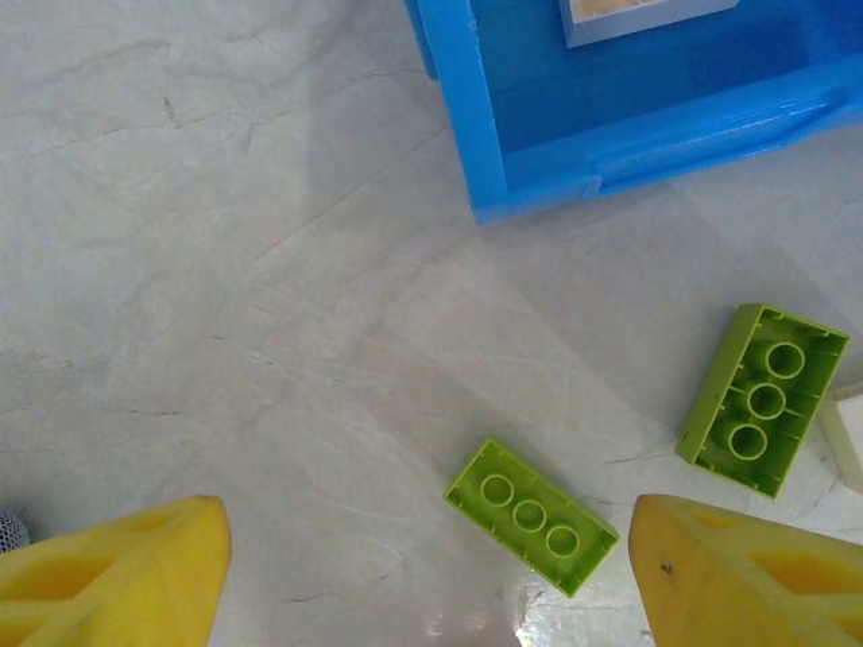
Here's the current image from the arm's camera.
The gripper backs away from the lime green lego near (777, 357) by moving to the left.
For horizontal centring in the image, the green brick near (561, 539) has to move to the left.
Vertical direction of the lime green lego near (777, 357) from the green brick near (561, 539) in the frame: up
